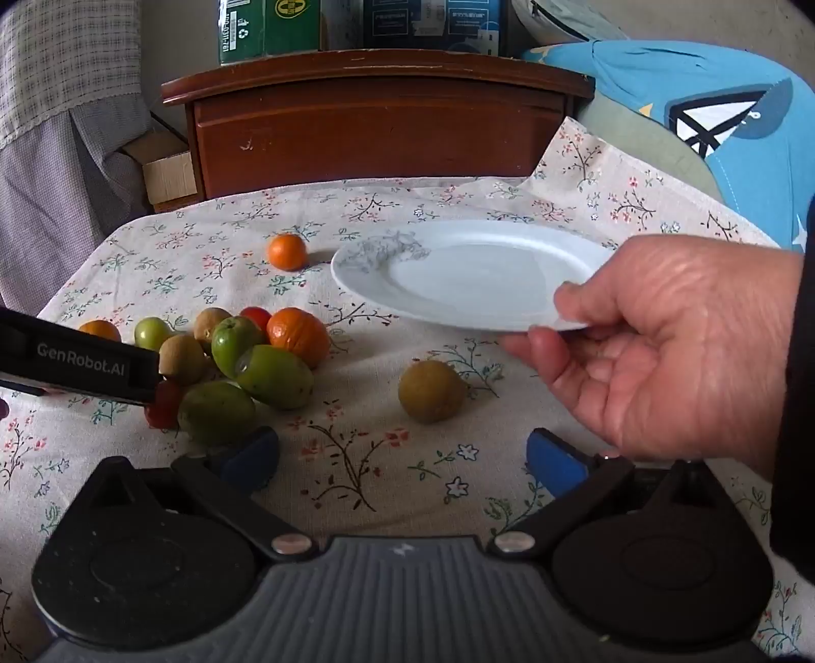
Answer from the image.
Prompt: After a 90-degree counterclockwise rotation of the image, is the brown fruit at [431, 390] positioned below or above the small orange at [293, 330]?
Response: above

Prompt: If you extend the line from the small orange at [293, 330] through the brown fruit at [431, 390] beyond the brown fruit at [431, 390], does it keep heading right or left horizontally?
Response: right

